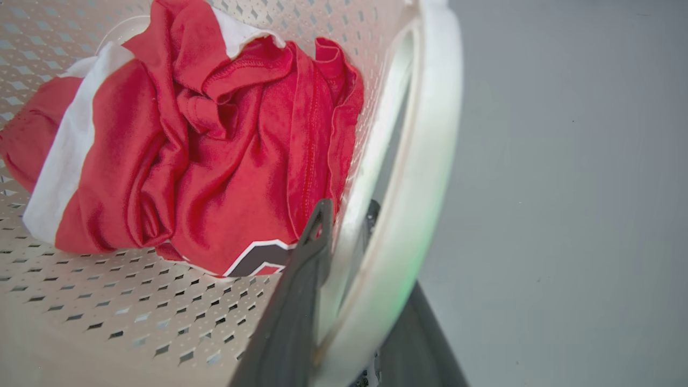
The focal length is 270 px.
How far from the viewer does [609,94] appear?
15.90 inches

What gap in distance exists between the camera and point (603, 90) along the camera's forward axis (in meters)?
0.404

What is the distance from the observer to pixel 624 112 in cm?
40.2

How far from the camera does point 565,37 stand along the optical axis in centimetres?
40.8

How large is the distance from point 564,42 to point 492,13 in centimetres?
12.6

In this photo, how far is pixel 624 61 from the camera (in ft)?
1.321

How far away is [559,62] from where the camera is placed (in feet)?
1.340

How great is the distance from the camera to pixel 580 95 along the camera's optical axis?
40.5 cm

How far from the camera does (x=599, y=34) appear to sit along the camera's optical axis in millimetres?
404

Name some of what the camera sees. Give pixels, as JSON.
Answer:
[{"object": "garment", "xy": [214, 160]}]

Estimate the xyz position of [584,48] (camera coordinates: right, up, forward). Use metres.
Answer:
(0.396, 0.232, 0.406)

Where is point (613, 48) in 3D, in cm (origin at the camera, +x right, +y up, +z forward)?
(44.6, 23.4, 40.4)
